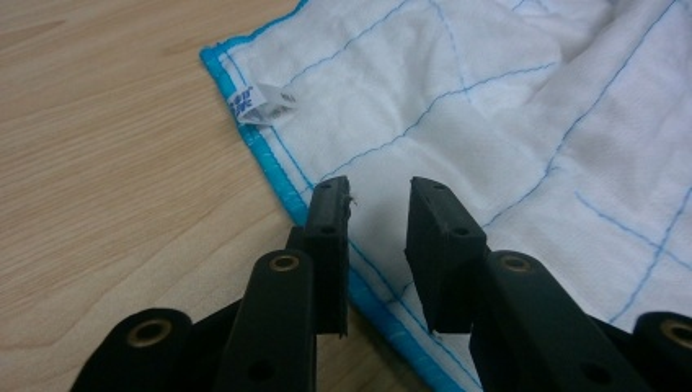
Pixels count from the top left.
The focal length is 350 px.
[request] Quick check: width of the small tag? Use a full sentence.
[reply] The physical width of the small tag comes out to 16 mm.
[request] Longest side of the small tag — how long? Use a full sentence.
[reply] The physical length of the small tag comes to roughly 24 mm.
